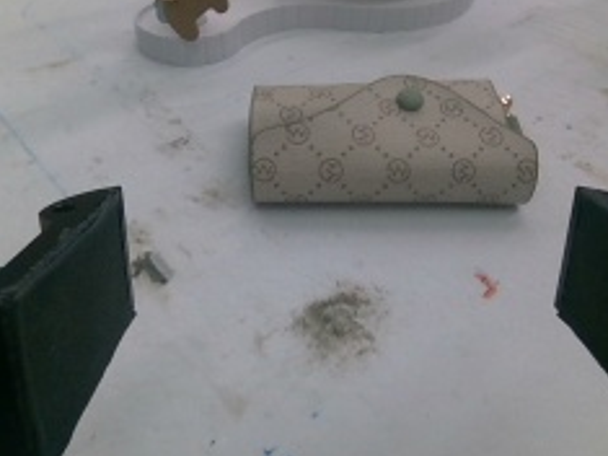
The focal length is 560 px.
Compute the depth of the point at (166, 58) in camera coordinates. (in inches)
11.4 in
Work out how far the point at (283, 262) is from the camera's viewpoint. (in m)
0.192 m
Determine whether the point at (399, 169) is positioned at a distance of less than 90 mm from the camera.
nope
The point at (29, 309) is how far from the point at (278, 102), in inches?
6.6 in
